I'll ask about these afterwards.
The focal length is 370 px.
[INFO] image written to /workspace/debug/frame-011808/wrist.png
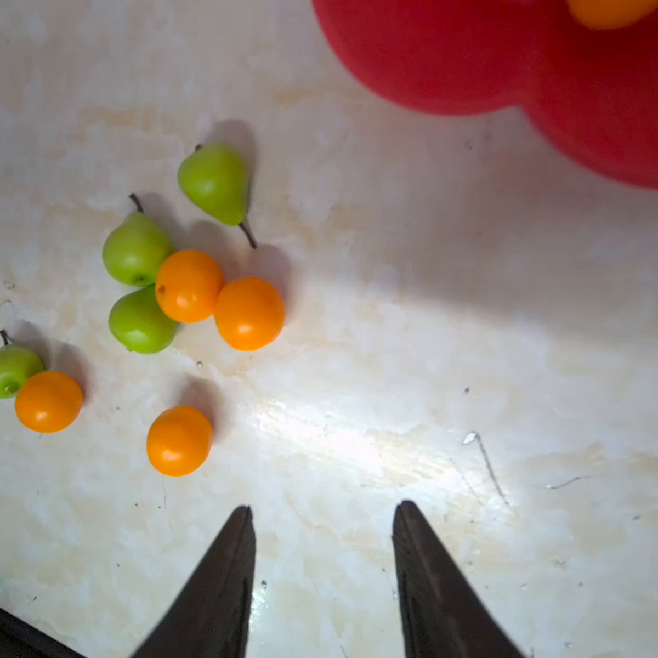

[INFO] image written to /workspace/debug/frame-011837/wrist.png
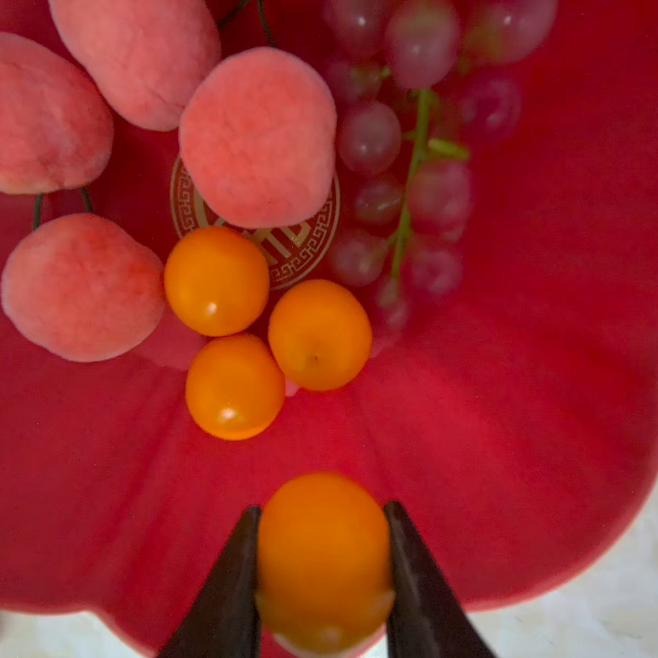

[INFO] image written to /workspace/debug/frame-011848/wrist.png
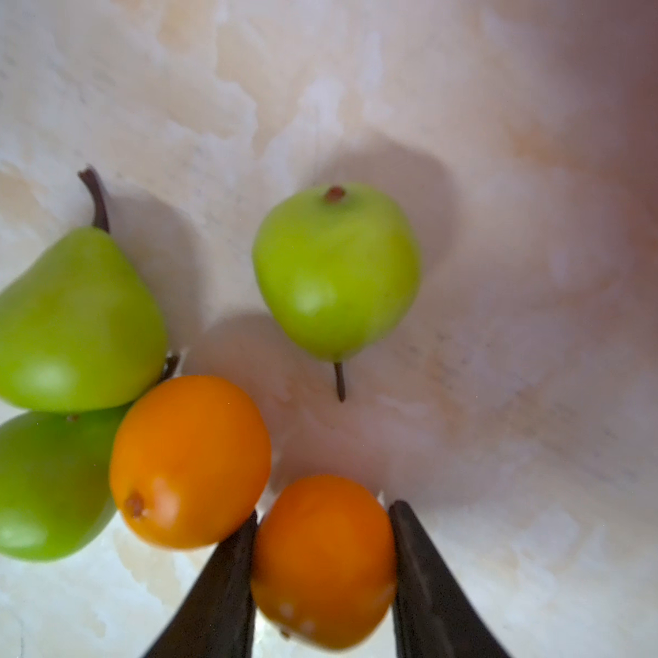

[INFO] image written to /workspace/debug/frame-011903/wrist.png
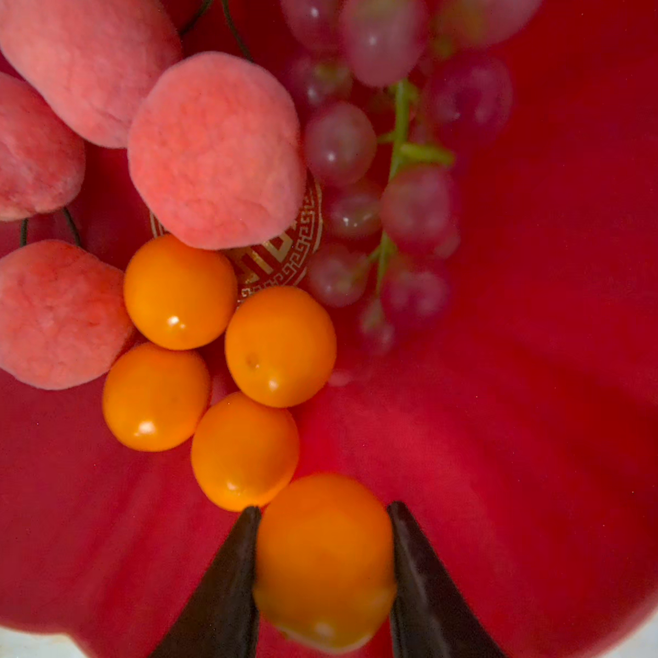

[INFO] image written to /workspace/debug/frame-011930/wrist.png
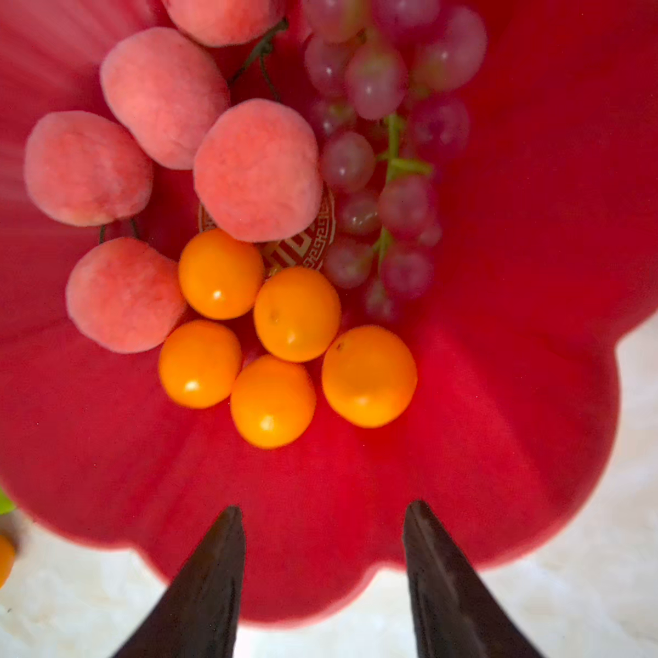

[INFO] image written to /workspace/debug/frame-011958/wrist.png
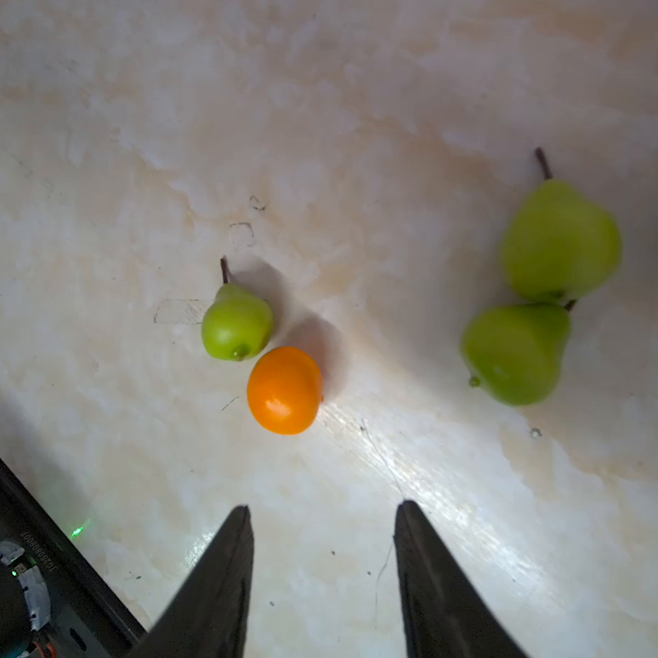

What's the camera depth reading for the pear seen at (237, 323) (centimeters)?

The pear seen at (237, 323) sits about 14.9 cm away.

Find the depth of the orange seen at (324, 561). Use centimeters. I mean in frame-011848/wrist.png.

7.3 cm.

